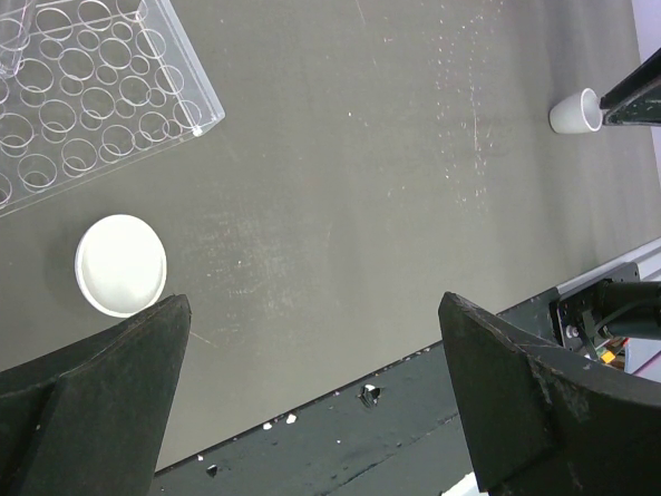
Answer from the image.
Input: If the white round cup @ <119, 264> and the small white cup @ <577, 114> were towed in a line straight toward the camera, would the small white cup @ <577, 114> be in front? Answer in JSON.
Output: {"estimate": "no"}
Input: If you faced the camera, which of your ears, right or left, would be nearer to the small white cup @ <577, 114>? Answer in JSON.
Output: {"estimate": "left"}
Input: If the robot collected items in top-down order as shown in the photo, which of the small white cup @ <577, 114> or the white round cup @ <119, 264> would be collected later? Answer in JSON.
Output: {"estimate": "the white round cup"}
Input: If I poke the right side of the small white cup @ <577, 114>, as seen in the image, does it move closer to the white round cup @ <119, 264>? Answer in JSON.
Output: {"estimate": "yes"}
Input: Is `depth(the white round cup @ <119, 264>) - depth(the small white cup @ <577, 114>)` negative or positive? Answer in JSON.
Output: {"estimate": "negative"}
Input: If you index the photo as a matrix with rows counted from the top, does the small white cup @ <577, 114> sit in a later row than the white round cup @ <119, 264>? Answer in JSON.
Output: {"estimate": "no"}
